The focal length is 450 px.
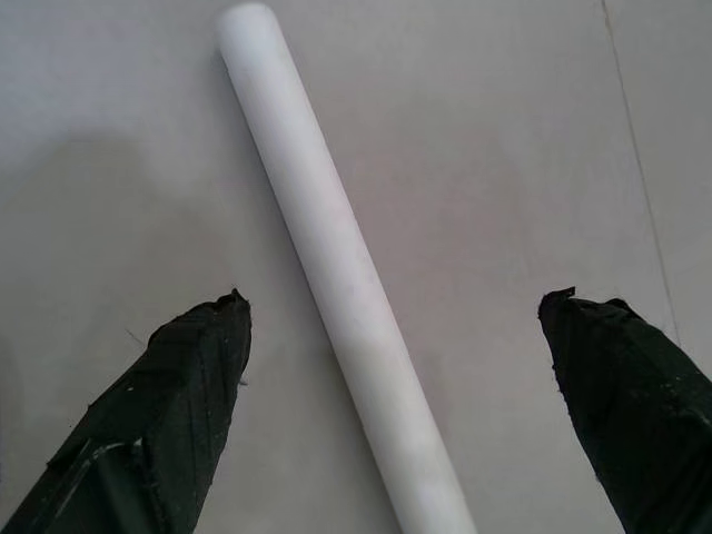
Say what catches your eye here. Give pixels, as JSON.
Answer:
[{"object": "white round rod", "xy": [333, 245]}]

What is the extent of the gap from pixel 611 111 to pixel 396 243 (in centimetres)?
14.8

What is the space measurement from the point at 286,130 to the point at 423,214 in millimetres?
70

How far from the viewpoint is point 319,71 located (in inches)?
6.78

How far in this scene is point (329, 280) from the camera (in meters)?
0.151

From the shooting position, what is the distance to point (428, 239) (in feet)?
0.618

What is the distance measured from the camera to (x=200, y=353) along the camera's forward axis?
7.4 centimetres

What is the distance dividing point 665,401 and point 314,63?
0.514 feet

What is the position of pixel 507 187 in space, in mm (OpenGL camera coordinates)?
(71, 35, -207)

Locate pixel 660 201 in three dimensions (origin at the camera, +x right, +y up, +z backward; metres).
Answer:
(0.168, 0.033, -0.244)

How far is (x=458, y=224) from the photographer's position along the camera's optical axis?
0.641 ft

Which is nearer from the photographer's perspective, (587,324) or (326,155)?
(587,324)

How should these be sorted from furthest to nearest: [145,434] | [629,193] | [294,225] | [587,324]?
[629,193] > [294,225] > [587,324] > [145,434]

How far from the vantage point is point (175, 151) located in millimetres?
148

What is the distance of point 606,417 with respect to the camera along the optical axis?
77 millimetres

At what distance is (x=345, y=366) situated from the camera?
15.4 centimetres

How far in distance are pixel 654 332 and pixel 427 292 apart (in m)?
0.113

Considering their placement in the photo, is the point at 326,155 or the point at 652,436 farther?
the point at 326,155
